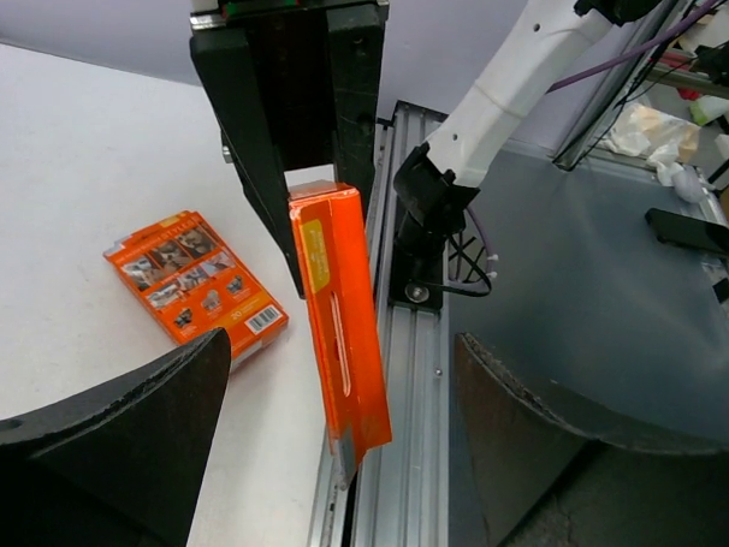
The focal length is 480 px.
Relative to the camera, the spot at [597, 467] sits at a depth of 2.4 inches.
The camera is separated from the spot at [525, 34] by 16.9 inches.
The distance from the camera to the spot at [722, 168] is 85.5 inches.
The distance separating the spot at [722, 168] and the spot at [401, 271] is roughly 90.2 inches.
